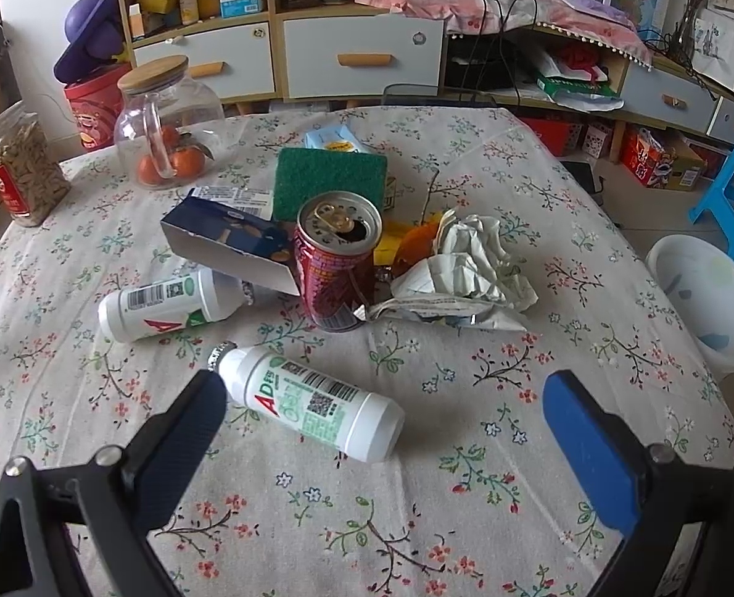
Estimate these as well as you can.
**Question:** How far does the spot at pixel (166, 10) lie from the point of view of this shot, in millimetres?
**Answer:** 620

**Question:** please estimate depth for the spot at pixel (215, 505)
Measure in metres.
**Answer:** 0.179

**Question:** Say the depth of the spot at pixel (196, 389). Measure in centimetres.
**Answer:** 9.6

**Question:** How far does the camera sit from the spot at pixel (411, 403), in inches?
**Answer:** 8.8

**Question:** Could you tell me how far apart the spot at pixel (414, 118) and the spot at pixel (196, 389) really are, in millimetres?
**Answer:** 463

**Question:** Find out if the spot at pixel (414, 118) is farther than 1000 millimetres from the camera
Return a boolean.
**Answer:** false

